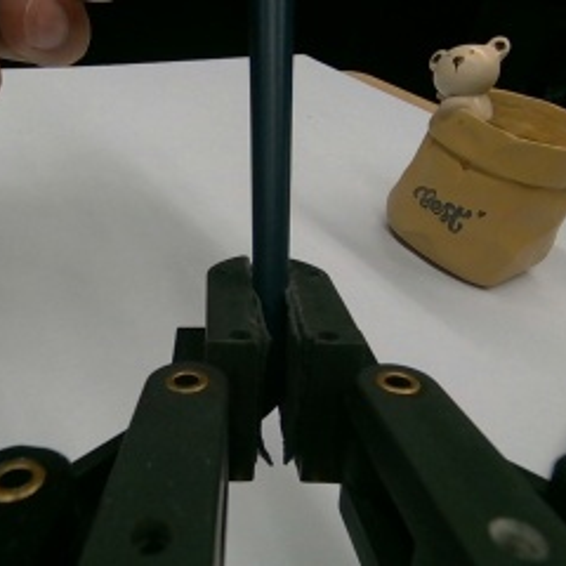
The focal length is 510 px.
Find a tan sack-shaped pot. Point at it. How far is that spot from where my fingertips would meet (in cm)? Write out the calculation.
Where the fingertips would meet: at (259, 312), depth ≈ 11.2 cm
Tan sack-shaped pot: at (498, 173), depth ≈ 22.7 cm
Forward = object depth - fingertip depth = 22.7 - 11.2 = 11.5 cm
Right of the fingertips ≈ 11.6 cm
Down from the fingertips ≈ -5.5 cm
Total distance = √(forward² + right² + down²) = √(11.5² + 11.6² + (-5.5)²) = 17.2 cm
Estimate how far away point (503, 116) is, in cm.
27.0
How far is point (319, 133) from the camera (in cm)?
40.6
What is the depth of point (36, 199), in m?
0.276
